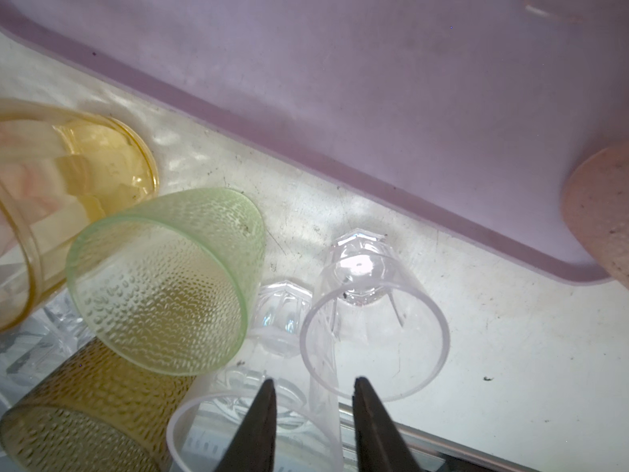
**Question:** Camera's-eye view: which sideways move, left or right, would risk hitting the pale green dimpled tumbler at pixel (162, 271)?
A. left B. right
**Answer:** A. left

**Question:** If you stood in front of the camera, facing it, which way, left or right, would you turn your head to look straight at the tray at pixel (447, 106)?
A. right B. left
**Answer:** B. left

